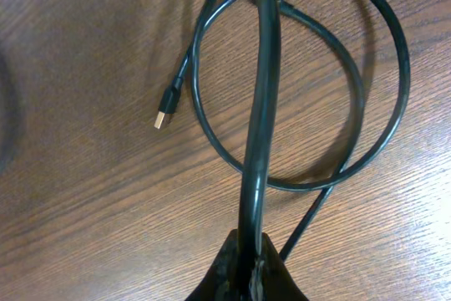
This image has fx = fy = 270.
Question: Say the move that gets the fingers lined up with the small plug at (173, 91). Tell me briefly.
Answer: The offset is 5.7 cm left and 2.8 cm up.

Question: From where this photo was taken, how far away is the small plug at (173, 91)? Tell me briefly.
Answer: Close to 19.5 cm.

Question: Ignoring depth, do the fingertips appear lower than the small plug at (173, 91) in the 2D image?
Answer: Yes.

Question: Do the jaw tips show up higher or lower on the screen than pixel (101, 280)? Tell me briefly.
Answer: The jaw tips are higher in the picture.

